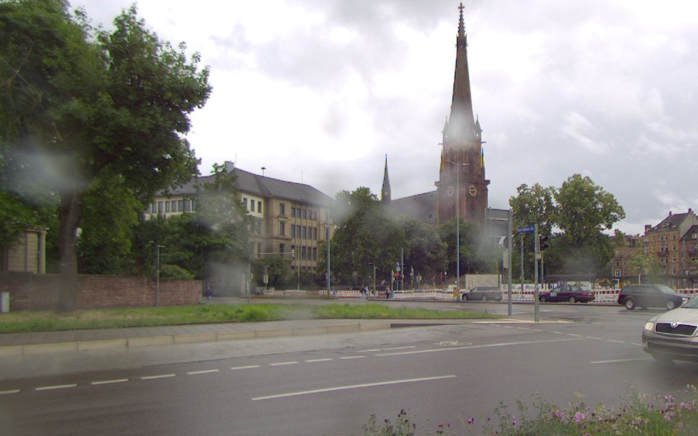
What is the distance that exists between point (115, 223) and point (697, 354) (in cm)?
3591

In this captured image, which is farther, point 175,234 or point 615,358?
point 175,234

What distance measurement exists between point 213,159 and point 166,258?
13.3 meters

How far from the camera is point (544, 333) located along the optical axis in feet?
42.8

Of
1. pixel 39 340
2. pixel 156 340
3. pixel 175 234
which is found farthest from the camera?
pixel 175 234

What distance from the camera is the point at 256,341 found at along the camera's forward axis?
573 inches

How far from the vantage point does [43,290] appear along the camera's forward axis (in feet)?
122

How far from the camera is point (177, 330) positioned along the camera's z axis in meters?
13.9

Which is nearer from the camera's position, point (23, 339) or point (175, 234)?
point (23, 339)

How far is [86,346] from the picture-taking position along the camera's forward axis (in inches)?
511

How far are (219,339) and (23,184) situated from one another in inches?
899

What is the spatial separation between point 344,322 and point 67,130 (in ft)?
44.0

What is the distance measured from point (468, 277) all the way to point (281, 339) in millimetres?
49338

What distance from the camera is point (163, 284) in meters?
47.2

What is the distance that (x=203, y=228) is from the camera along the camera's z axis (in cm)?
6131

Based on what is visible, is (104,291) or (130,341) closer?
(130,341)

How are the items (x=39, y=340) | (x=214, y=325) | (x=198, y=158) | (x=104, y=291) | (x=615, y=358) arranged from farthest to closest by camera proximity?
(x=198, y=158) → (x=104, y=291) → (x=214, y=325) → (x=39, y=340) → (x=615, y=358)

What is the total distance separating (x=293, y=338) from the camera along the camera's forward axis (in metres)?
15.0

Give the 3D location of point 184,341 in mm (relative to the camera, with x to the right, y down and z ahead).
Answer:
(-3998, 2959, 13868)

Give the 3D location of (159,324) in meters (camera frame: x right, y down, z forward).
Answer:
(-5.11, 2.83, 15.50)

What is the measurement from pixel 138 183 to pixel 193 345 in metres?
8.78

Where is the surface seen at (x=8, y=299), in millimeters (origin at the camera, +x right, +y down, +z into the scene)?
(-20152, 4797, 35138)

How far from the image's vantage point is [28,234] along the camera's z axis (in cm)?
5042
